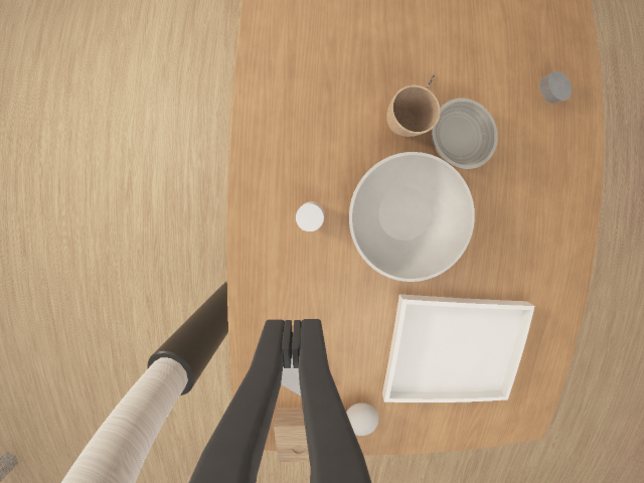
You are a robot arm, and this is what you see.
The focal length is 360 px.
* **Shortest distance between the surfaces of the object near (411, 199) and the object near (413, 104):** 2 cm
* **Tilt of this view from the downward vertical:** 9 degrees
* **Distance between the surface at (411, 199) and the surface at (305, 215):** 16 cm
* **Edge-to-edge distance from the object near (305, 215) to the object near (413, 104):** 14 cm
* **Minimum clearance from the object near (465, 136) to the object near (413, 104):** 1 cm
